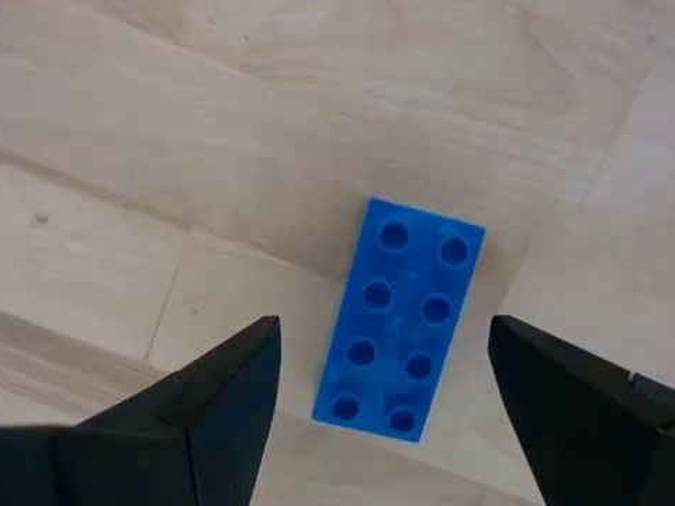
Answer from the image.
**Question:** What would you say the width of the blue block at (416, 246) is?
**Answer:** Around 3.1cm across.

**Question:** Give me the range from the camera to the blue block at (416, 246).
**Answer:** 12.0cm, roughly.

**Question:** The length of the blue block at (416, 246) is what?
**Answer:** Around 6.4cm long.

